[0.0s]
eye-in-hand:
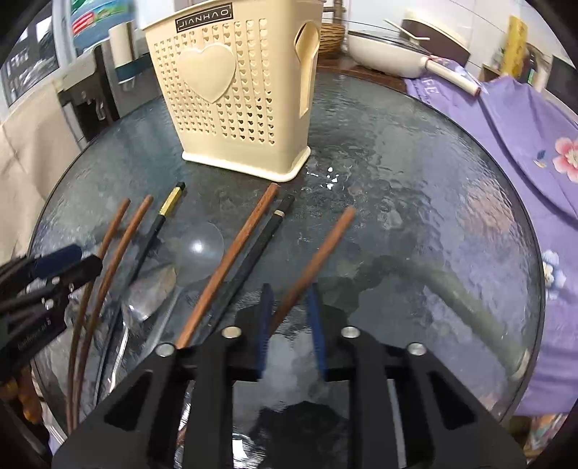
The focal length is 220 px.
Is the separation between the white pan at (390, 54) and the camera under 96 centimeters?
yes
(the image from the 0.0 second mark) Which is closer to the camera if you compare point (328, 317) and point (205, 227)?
From the camera's viewpoint, the closer of point (328, 317) and point (205, 227) is point (328, 317).
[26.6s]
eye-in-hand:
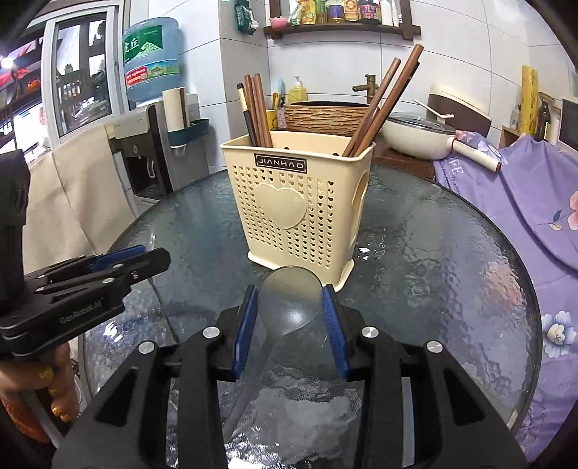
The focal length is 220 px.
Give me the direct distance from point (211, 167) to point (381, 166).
A string stretched from point (211, 167) to point (381, 166) would measure 78.3 centimeters.
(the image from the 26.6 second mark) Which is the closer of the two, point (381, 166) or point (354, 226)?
In the comparison between point (381, 166) and point (354, 226), the closer to the camera is point (354, 226).
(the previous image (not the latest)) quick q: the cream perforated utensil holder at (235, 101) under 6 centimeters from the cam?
no
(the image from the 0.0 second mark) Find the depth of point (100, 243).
From the lens, point (100, 243) is about 15.4 centimeters away.
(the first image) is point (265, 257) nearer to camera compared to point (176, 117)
yes
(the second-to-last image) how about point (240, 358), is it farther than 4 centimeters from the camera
yes
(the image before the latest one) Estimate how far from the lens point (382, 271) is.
Measured from the camera, point (382, 271) is 14.3 centimeters away.
